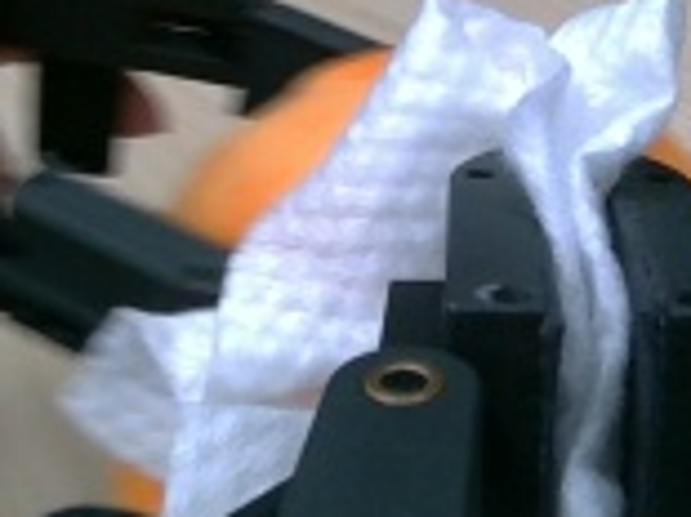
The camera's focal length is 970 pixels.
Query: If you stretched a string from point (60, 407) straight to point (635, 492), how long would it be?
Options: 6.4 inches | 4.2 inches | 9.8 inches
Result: 9.8 inches
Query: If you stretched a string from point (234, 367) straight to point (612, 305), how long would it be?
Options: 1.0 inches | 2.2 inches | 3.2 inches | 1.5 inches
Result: 1.5 inches
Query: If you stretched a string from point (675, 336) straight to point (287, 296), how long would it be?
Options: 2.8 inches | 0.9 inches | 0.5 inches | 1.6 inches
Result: 1.6 inches
